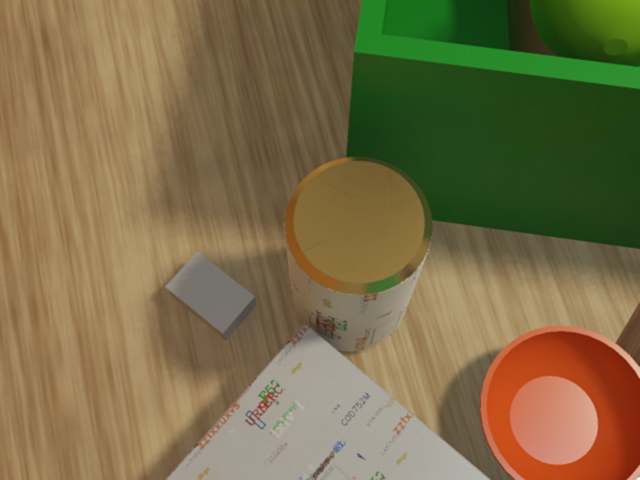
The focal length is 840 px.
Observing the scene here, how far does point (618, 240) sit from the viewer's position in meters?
0.49

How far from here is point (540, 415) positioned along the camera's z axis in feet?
1.51

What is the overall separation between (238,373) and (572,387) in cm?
18.5

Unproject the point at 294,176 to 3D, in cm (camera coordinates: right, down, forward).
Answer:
(-1.6, -3.9, 51.3)

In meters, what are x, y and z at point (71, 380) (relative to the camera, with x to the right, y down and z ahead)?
(-0.139, 0.078, 0.470)

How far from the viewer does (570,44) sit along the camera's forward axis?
407mm

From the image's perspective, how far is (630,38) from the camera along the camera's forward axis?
0.39 m

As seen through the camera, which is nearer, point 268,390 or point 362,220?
point 362,220

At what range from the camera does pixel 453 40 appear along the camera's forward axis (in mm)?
542

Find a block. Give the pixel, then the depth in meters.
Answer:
(211, 295), 0.468 meters

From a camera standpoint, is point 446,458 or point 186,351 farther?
point 186,351

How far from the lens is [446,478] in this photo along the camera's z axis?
40.4 cm

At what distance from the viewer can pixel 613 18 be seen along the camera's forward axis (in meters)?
0.39

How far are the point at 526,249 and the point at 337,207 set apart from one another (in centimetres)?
16.9

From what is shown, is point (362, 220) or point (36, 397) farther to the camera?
point (36, 397)

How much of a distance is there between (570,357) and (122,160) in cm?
28.7

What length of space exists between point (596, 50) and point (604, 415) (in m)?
0.20

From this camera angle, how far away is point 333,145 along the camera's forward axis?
20.47 inches
